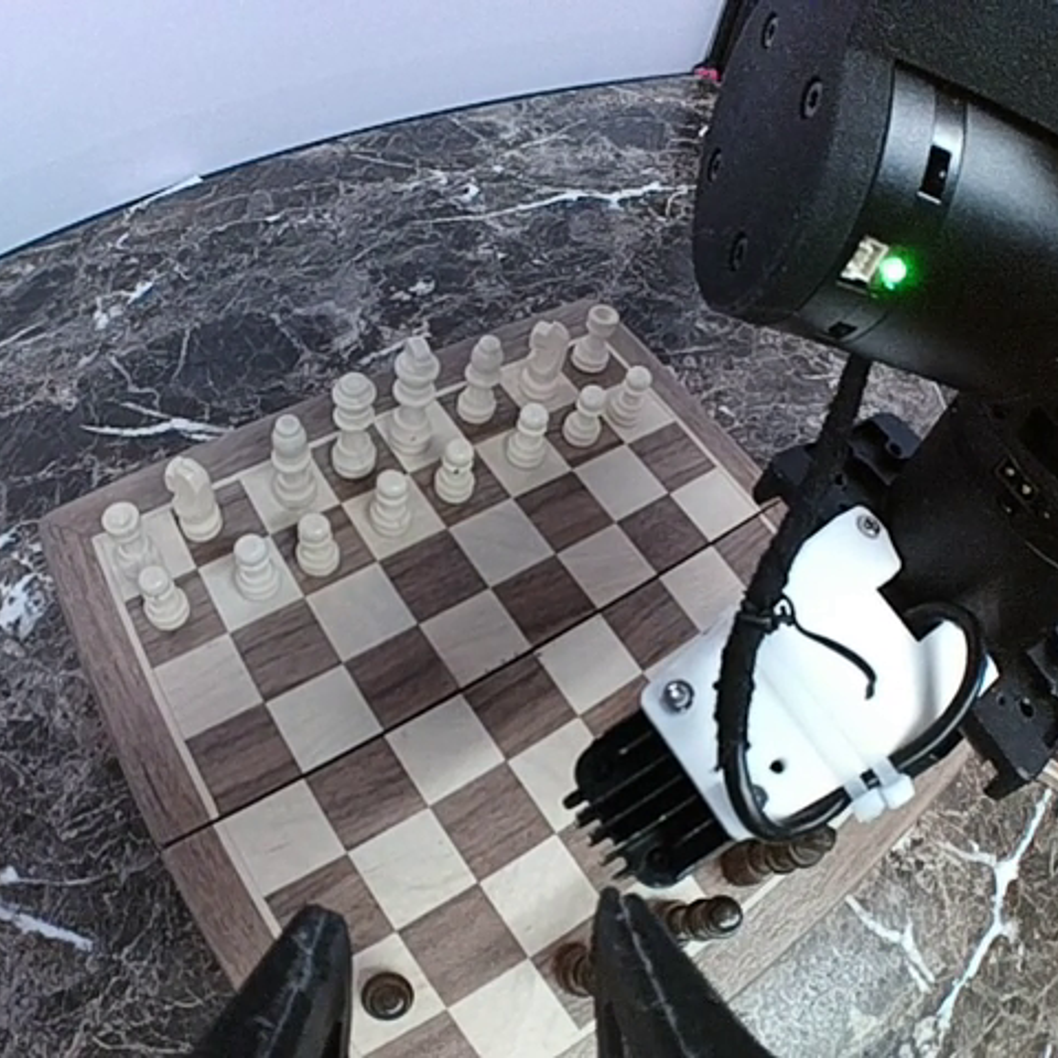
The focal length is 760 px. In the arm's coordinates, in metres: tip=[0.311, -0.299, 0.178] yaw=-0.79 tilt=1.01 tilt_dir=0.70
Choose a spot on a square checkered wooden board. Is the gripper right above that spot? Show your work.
Square checkered wooden board: at (353, 743)
Where the gripper would land: (412, 957)
Offset right in the image ≈ -0.019 m
Offset up in the image ≈ 0.070 m
Image right, in the arm's axes = (cos(yaw), sin(yaw)) = (cos(-0.79), sin(-0.79)) = (0.704, -0.710)
Image up, in the arm's axes = (-sin(yaw), cos(yaw)) = (0.710, 0.704)
Move = offset right × image right + offset up × image up = -0.019 × (0.704, -0.710) + 0.070 × (0.710, 0.704) = (0.036, 0.063) m
New position = tip + move = (0.311, -0.299) + (0.036, 0.063) = (0.347, -0.236) m
Length of the move = √(0.036² + 0.063²) = 0.073 m
Lined up (within 0.02 m)? 0.073 ≥ 0.02, so no
